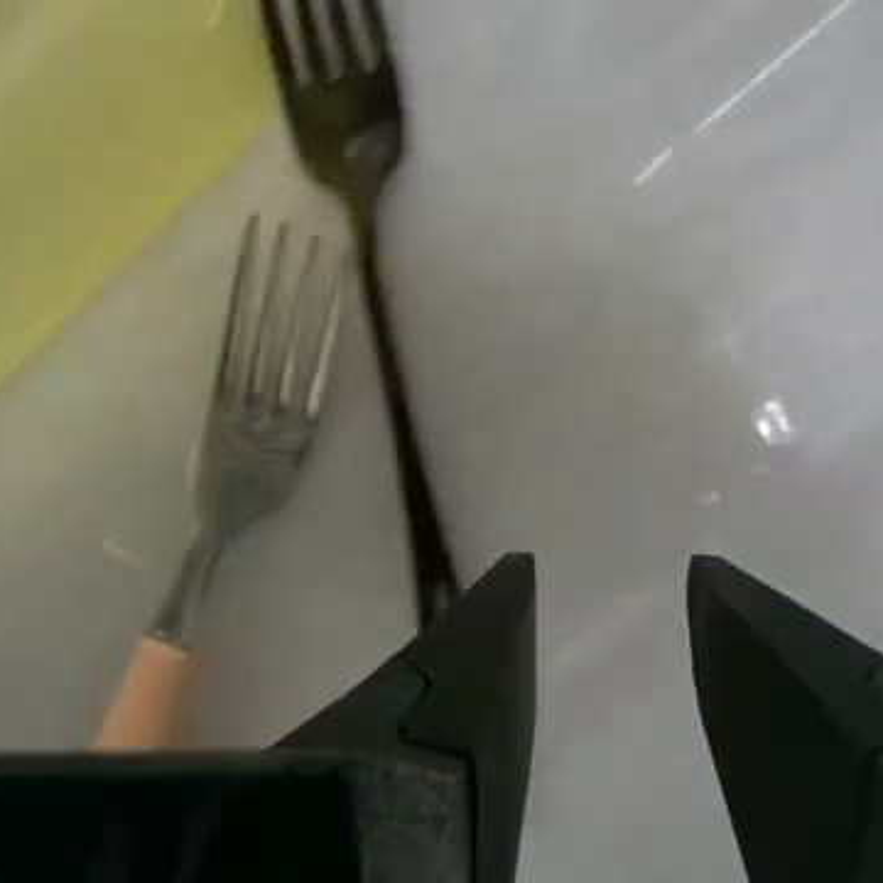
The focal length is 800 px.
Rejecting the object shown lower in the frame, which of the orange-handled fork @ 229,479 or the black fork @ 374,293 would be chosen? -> the black fork
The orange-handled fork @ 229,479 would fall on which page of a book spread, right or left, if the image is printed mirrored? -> right
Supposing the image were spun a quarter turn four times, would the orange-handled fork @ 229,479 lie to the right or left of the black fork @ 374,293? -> left
